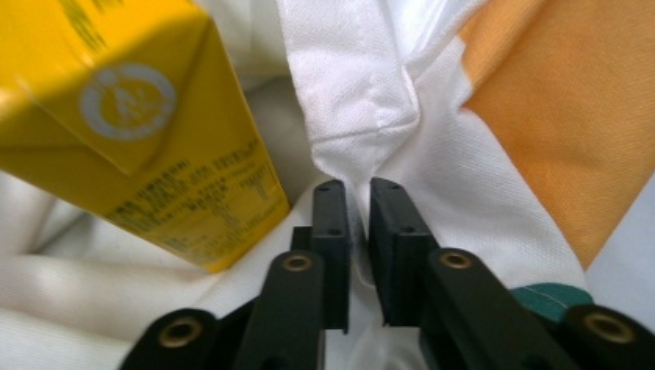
distance the carton @ 130,114 to point 305,142 (mm)	109
d(point 452,127, the white cloth @ 357,83) (mm)	29
the carton @ 130,114 camera range (mm)	58
distant one of the white cloth @ 357,83, point 429,334	white cloth @ 357,83
